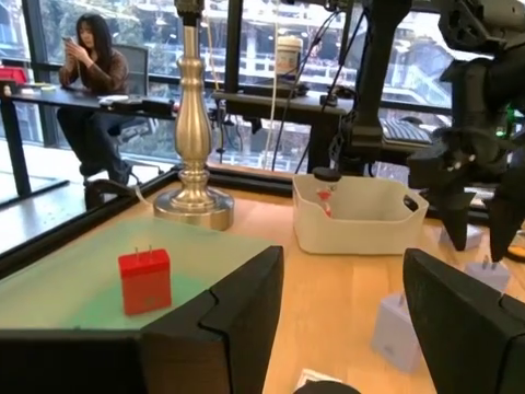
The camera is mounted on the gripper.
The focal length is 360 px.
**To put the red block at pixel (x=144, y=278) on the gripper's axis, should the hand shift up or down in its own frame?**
down

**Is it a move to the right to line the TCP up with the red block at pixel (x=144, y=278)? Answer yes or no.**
no

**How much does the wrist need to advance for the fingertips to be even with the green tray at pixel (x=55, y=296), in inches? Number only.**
7.4

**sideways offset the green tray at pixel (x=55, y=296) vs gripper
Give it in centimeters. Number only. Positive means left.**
25.5

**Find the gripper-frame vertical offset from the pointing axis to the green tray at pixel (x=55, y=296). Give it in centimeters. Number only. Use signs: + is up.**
-14.6

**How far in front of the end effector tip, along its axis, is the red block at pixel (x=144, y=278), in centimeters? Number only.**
20.9

